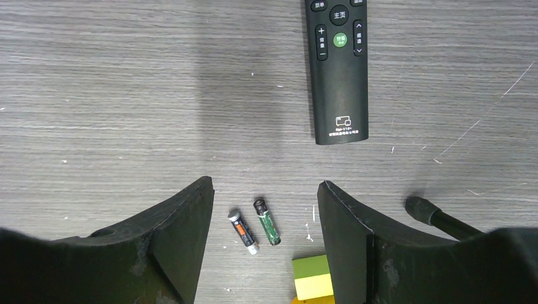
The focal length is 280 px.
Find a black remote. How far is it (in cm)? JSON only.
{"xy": [335, 16], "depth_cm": 17.5}
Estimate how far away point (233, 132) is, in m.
0.212
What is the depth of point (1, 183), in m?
0.221
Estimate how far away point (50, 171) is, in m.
0.218
